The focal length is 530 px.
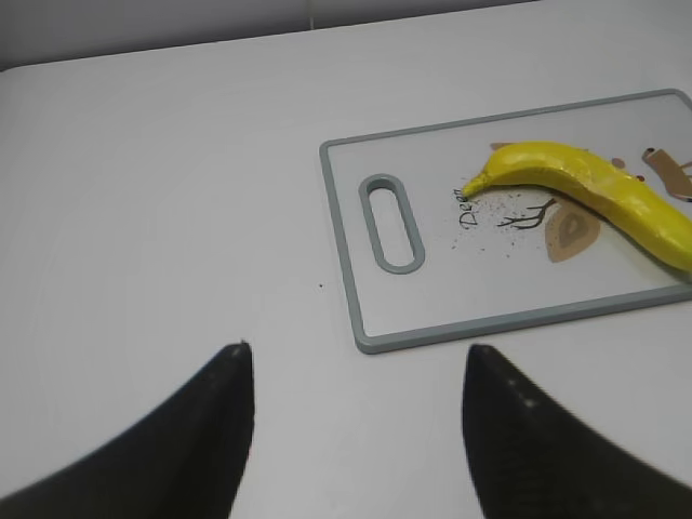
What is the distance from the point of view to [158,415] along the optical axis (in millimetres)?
87

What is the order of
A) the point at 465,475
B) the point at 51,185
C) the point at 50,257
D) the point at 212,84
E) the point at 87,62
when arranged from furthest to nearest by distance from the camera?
the point at 87,62, the point at 212,84, the point at 51,185, the point at 50,257, the point at 465,475

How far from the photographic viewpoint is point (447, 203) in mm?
431

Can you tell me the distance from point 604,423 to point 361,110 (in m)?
0.338

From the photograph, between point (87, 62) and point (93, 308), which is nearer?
point (93, 308)

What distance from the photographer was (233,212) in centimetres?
44.3

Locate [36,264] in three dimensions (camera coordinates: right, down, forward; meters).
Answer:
(-0.242, 0.018, 0.418)

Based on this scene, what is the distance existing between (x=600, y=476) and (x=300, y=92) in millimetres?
514

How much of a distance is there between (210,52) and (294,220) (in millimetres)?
278

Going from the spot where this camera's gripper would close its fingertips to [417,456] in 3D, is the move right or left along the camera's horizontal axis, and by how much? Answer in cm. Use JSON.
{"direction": "right", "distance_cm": 4.0}

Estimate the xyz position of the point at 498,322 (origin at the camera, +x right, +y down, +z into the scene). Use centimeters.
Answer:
(10.3, 5.4, 35.9)

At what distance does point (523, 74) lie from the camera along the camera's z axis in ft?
1.774

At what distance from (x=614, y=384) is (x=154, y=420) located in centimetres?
32.4

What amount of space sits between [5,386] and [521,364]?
13.34 inches

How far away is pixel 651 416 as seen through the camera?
32.1cm

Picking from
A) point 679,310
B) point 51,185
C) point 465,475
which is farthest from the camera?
point 51,185

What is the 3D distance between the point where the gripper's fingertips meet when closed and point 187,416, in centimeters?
4.4

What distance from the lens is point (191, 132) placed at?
512 mm

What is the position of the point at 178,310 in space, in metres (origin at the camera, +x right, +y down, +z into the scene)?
(-0.121, 0.050, 0.385)

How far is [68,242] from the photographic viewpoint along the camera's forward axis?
43.1 cm

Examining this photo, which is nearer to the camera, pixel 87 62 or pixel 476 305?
pixel 476 305

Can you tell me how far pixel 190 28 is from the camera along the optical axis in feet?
2.044

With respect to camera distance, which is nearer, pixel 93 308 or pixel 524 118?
pixel 93 308

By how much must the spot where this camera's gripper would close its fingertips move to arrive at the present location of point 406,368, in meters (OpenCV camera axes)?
(0.037, 0.051, 0.228)

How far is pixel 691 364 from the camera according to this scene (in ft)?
1.115

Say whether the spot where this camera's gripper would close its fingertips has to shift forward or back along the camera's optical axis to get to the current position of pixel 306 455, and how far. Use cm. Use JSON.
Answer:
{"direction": "forward", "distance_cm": 19.6}

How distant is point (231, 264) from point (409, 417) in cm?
17.5
